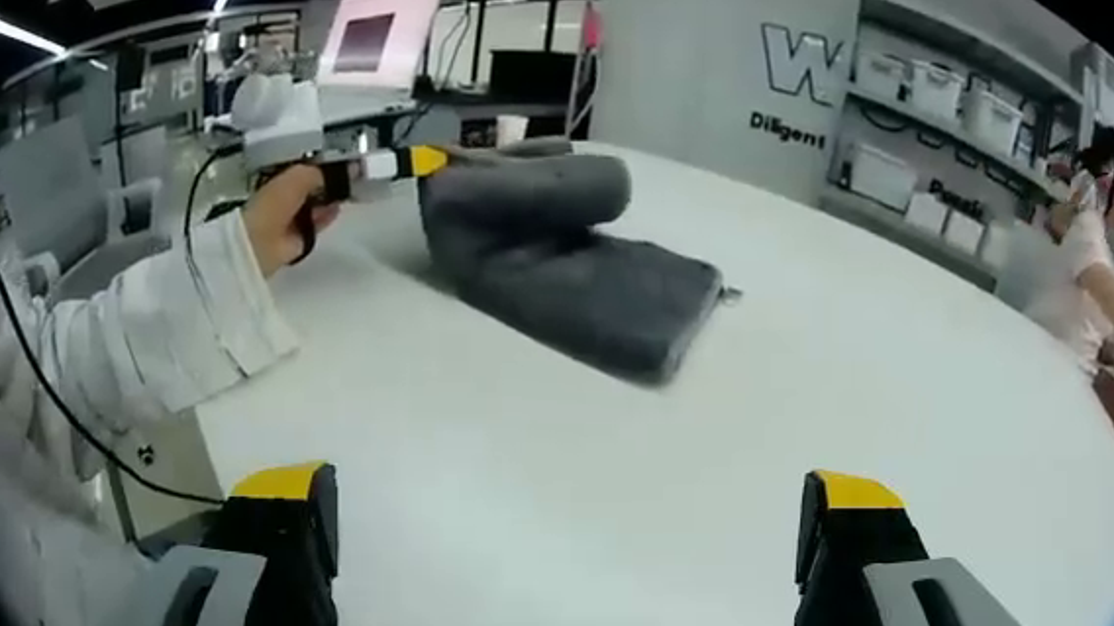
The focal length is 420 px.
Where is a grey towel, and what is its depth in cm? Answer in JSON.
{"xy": [508, 216], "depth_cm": 36.8}
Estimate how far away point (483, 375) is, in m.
0.277
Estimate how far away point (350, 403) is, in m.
0.234
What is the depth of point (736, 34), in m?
2.157
